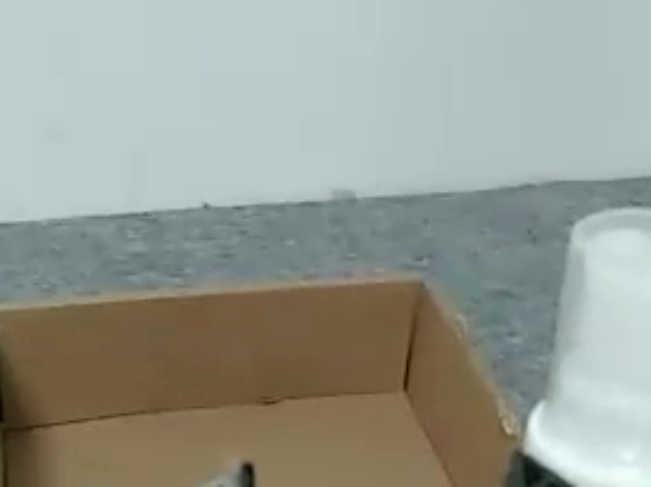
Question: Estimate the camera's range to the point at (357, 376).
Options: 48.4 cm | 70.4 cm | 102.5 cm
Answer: 48.4 cm

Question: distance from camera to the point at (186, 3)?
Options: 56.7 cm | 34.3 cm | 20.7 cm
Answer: 56.7 cm

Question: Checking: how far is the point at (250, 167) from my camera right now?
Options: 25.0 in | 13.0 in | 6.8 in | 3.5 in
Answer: 25.0 in

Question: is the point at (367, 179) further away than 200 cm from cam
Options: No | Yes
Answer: No

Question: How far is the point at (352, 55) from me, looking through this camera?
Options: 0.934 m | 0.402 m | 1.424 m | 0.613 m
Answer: 0.613 m

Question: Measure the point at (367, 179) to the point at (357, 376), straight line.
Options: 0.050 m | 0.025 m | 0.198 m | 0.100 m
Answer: 0.198 m

